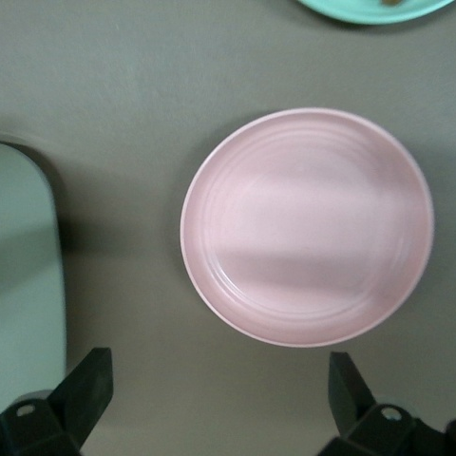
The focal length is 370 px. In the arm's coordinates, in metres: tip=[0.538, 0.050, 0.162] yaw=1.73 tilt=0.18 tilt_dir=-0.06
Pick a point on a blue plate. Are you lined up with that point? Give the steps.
Blue plate: at (370, 16)
Going straight down, the gripper lands at: (239, 254)
Gap right in the image ≈ 0.097 m
Gap up in the image ≈ 0.179 m
Image right, in the arm's axes = (cos(yaw), sin(yaw)) = (cos(1.73), sin(1.73)) = (-0.159, 0.987)
Image up, in the arm's axes = (-sin(yaw), cos(yaw)) = (-0.987, -0.159)
Move = gap right × image right + gap up × image up = 0.097 × (-0.159, 0.987) + 0.179 × (-0.987, -0.159) = (-0.192, 0.067) m
Target = tip + move = (0.538, 0.050) + (-0.192, 0.067) = (0.346, 0.117) m
Distance to move = √((-0.192)² + 0.067²) = 0.203 m
Lined up (within 0.02 m)? 0.203 ≥ 0.02, so no
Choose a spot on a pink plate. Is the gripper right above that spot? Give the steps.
Pink plate: at (308, 225)
Going straight down, the gripper lands at: (239, 254)
Gap right in the image ≈ 0.059 m
Gap up in the image ≈ 0.025 m
Image right, in the arm's axes = (cos(yaw), sin(yaw)) = (cos(1.73), sin(1.73)) = (-0.159, 0.987)
Image up, in the arm's axes = (-sin(yaw), cos(yaw)) = (-0.987, -0.159)
Move = gap right × image right + gap up × image up = 0.059 × (-0.159, 0.987) + 0.025 × (-0.987, -0.159) = (-0.034, 0.054) m
Target = tip + move = (0.538, 0.050) + (-0.034, 0.054) = (0.504, 0.104) m
Distance to move = √((-0.034)² + 0.054²) = 0.064 m
Lined up (within 0.02 m)? 0.064 ≥ 0.02, so no
